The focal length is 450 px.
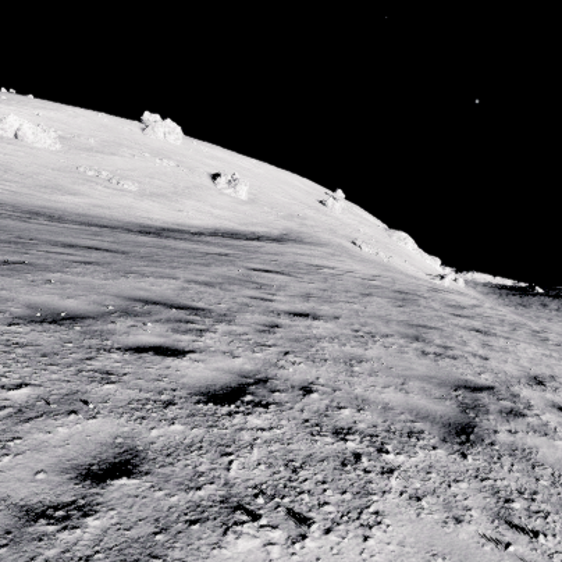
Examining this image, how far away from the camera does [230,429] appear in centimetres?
328

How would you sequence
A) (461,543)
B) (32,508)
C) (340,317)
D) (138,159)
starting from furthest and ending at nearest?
(138,159), (340,317), (461,543), (32,508)

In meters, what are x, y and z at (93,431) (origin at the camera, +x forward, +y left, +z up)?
(2.89, 1.10, -0.89)

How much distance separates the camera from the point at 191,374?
13.5 feet

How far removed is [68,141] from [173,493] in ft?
212

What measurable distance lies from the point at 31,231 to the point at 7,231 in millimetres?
1012

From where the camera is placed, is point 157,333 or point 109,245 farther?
point 109,245

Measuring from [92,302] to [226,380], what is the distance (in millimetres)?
2443

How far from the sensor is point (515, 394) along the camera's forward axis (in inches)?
234

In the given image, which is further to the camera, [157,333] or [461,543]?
[157,333]

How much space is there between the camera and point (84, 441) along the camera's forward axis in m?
2.77

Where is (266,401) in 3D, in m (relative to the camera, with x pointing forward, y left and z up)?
(3.90, 0.10, -1.00)

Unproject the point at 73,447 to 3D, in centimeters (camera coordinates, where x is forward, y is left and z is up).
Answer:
(270, 114, -91)

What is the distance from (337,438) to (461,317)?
10770 millimetres

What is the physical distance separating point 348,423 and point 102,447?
1918 mm

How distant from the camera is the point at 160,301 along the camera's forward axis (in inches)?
259

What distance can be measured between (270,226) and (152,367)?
49774 mm

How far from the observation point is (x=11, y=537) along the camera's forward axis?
201 cm

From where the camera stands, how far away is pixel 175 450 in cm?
288

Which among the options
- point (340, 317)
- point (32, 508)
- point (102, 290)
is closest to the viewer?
point (32, 508)

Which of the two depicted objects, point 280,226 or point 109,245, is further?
point 280,226

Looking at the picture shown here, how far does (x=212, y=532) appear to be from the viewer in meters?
2.26

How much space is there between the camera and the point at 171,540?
7.09ft
